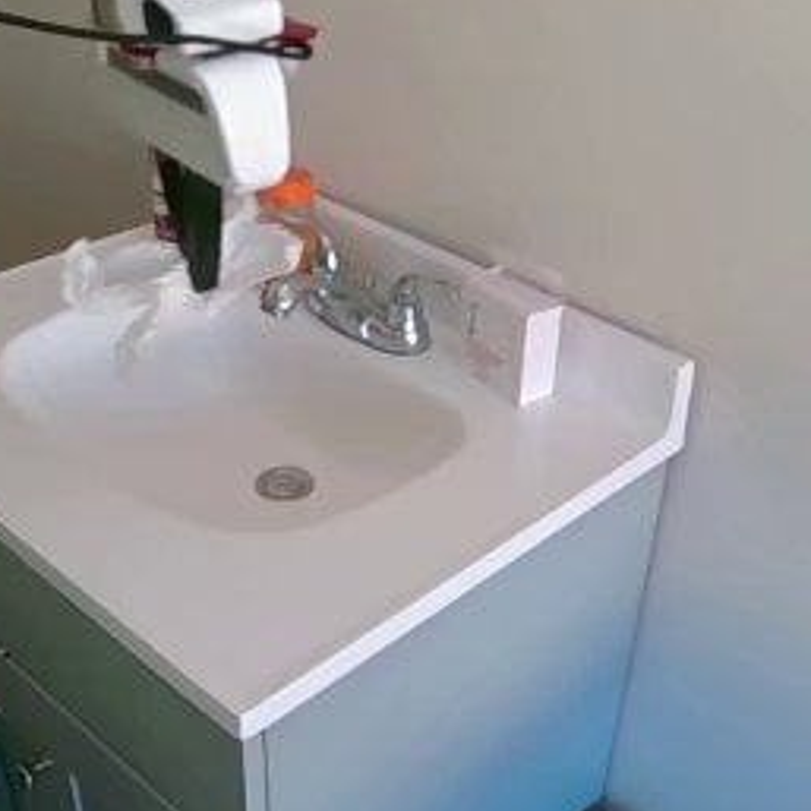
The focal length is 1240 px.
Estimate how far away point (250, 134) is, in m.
0.698
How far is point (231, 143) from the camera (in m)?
0.694
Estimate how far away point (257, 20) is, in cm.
68.2
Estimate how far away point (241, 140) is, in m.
0.696
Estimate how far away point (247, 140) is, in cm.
69.8
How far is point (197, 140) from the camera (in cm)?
72.8
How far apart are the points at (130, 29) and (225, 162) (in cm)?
9.2
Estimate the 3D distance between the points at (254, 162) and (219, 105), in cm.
3.8
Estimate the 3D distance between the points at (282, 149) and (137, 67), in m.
0.130
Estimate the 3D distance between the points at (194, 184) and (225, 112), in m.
0.101
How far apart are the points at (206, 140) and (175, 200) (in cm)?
9.5
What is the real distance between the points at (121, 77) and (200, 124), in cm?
10.8
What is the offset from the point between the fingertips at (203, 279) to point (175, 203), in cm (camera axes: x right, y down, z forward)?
-1.3, -4.4, -3.2
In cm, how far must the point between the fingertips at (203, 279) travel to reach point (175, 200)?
5.8
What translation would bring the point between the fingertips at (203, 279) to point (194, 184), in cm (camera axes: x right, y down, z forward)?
0.4, -4.9, -6.0
